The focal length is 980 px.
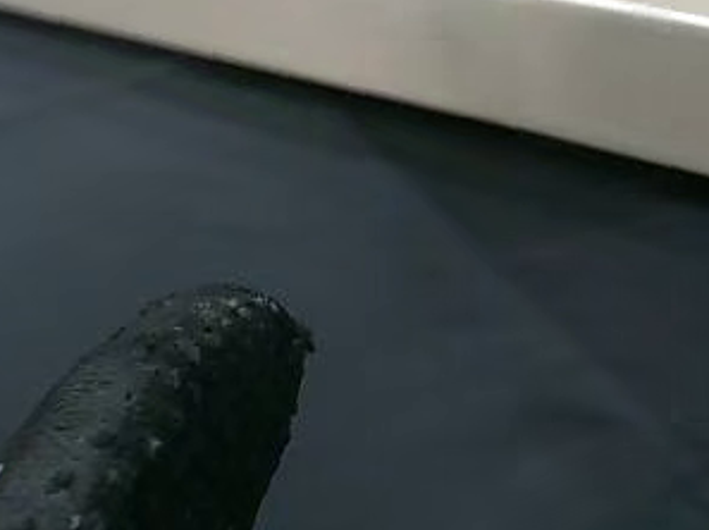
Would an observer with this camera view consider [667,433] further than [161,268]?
No

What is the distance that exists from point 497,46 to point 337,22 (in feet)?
0.132

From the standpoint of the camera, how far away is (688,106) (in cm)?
16.0

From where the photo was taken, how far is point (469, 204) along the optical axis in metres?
0.192

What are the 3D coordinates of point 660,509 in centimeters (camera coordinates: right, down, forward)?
(4.5, 3.6, 13.9)

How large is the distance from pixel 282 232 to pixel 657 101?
79 mm

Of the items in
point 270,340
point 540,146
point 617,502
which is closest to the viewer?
point 270,340

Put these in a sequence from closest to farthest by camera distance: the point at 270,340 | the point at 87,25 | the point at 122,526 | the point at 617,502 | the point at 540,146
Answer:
1. the point at 122,526
2. the point at 270,340
3. the point at 617,502
4. the point at 540,146
5. the point at 87,25

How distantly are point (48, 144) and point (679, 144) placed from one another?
0.148m

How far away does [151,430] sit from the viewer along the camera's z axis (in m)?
0.074

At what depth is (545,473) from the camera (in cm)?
14.8

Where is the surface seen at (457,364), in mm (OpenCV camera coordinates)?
(18, 17, 166)

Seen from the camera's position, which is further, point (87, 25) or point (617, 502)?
point (87, 25)

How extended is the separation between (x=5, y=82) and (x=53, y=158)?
0.144 feet

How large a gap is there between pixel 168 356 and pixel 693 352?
10.3 cm

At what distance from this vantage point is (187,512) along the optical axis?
0.253 feet

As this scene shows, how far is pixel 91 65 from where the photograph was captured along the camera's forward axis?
264 millimetres

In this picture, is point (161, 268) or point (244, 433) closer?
point (244, 433)

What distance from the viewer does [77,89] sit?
25.6 cm

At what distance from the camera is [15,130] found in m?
0.248

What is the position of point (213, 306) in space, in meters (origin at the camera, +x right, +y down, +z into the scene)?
(-0.013, 0.004, 0.092)

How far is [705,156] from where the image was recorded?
166 millimetres

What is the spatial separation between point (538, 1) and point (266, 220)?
0.071m
